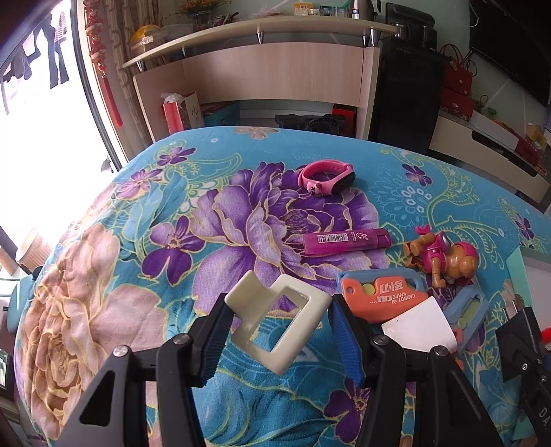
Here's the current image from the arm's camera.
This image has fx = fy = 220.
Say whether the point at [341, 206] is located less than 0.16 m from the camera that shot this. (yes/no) no
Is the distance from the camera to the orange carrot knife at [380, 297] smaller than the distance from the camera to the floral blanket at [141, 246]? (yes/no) yes
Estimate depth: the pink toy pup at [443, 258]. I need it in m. The pink toy pup at [443, 258] sits about 0.142 m away.
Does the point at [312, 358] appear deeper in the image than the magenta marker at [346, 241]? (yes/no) no
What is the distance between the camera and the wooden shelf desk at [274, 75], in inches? It's roughly 44.0 in from the lens.
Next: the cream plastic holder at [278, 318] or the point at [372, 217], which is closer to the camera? The cream plastic holder at [278, 318] is the nearer one.
